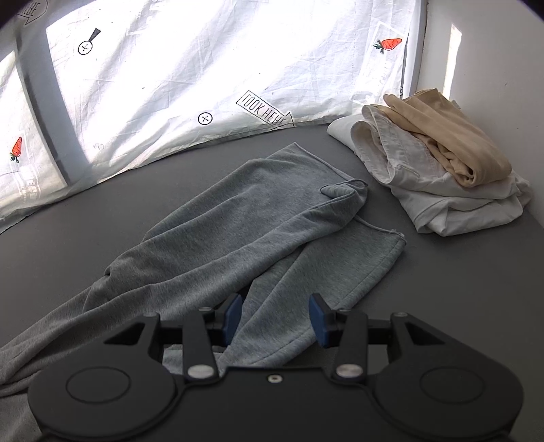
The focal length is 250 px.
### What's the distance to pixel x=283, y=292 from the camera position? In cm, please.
24.6

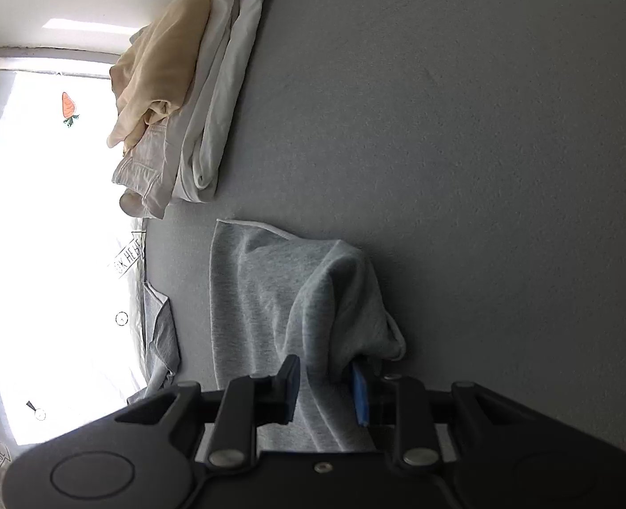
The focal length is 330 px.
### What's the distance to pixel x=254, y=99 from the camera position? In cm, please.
28.0

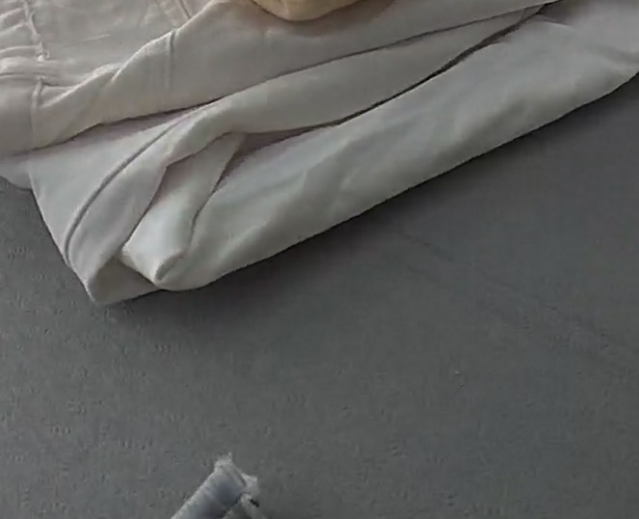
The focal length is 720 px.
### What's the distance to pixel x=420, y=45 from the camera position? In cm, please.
25.8

